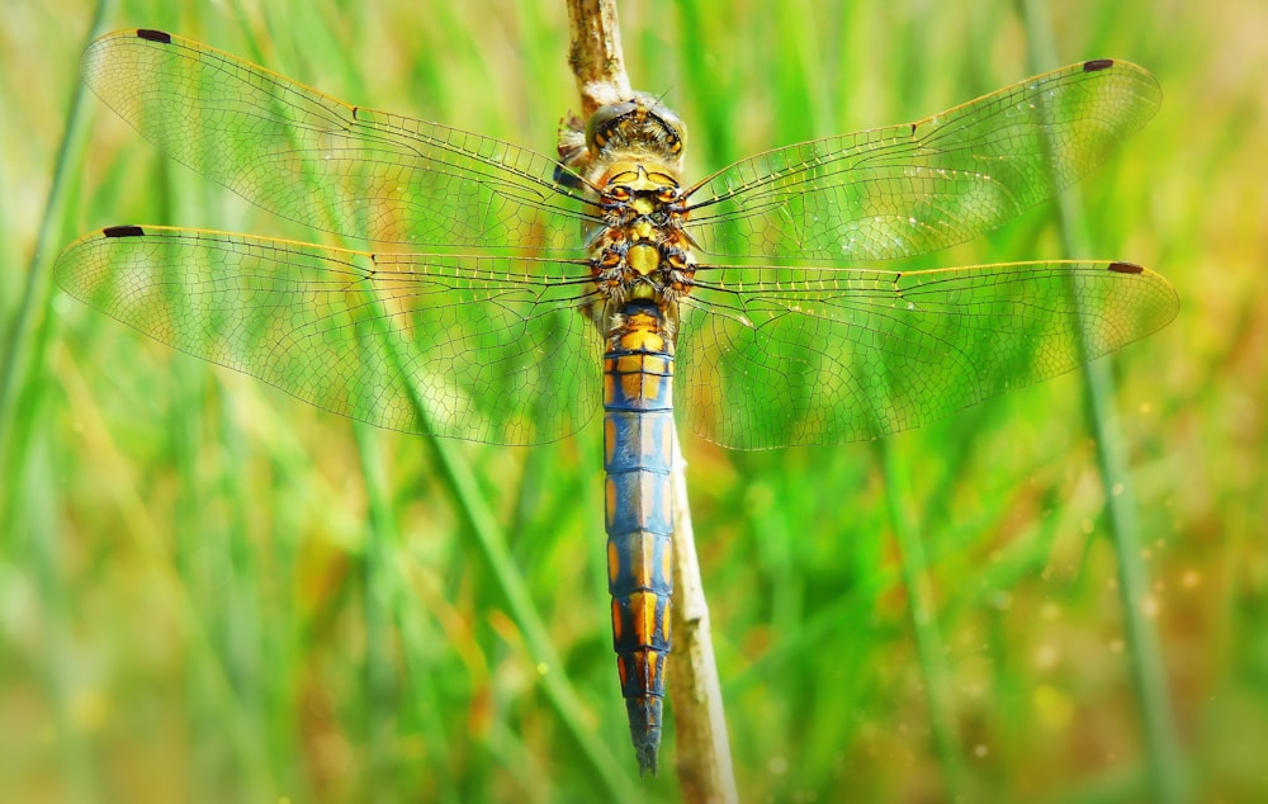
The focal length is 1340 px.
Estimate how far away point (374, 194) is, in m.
0.09
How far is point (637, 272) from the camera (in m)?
0.09
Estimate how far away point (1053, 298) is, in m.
0.09
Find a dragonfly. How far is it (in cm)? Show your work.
Location: (618, 280)
Endpoints: (62, 258), (1173, 303)
Size in the image = √((1173 − 62)² + (303 − 258)²) = 1112 px
Physical size ≈ 7.4 cm
Depth = focal length × physical size ÷ size in the image = 1340 × 7.4 ÷ 1112 = 8.9 cm
